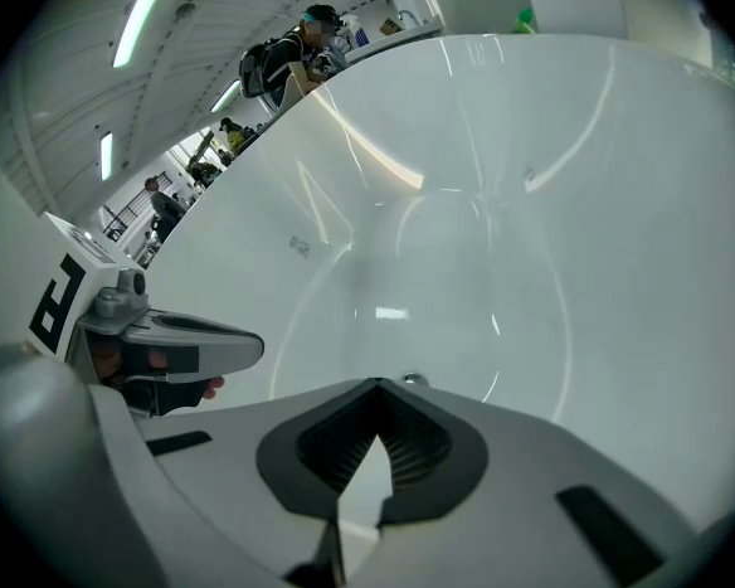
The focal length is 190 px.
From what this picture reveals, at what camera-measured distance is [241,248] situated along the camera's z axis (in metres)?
0.338

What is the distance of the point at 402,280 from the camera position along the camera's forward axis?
49.3cm

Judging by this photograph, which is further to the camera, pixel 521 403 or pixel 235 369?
pixel 521 403

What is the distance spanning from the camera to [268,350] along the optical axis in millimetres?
338

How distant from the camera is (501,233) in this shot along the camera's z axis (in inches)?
14.26

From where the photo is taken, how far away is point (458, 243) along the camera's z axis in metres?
0.464

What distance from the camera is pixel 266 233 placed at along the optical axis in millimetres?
389

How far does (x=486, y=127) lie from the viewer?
0.315 meters

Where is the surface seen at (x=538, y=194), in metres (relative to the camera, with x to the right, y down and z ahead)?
(0.257, -0.151, 0.205)

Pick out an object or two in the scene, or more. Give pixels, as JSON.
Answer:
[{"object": "drain stopper", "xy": [410, 379]}]

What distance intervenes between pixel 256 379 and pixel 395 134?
85.6cm

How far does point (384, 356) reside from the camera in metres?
0.405

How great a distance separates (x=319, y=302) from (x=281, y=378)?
192 mm

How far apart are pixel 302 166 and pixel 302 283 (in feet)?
1.244

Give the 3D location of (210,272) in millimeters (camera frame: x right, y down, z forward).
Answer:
(-279, -36, 286)

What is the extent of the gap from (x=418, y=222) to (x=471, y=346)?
1.386 ft

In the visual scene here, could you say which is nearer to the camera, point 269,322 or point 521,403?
point 521,403

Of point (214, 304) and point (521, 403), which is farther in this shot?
point (214, 304)
